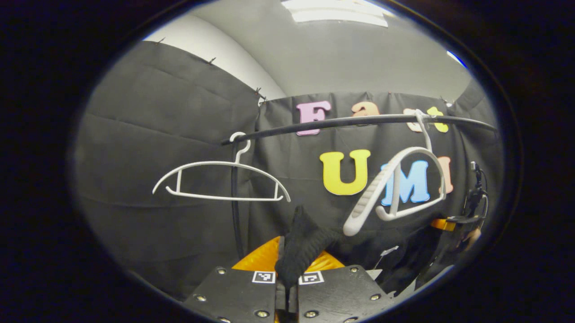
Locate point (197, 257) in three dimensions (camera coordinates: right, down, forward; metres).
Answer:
(-0.511, 0.611, 0.527)

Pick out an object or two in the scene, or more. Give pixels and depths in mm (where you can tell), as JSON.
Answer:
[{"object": "black garment", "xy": [310, 242]}, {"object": "black rail", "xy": [359, 121], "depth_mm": 233}, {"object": "bare white hanger", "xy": [395, 188]}, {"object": "black upright post", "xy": [235, 216], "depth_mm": 360}]

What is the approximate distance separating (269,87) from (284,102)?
3.953 feet

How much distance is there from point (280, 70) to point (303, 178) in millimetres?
2277

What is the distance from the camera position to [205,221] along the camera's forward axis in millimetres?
650

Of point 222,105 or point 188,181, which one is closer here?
point 188,181

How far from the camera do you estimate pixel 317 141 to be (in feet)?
3.16

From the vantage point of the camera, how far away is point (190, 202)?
0.60m

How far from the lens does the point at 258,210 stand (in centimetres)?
89.6

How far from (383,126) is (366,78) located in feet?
6.20

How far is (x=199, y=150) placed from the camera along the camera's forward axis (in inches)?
26.87

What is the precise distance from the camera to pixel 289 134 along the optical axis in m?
1.05

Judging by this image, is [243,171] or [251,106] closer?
[243,171]

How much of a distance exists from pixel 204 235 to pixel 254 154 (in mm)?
736

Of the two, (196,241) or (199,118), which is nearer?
(196,241)

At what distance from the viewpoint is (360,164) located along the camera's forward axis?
80.3cm

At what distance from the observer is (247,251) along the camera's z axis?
2.662 ft

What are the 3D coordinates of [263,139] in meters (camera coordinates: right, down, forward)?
(-0.181, -0.209, 1.069)
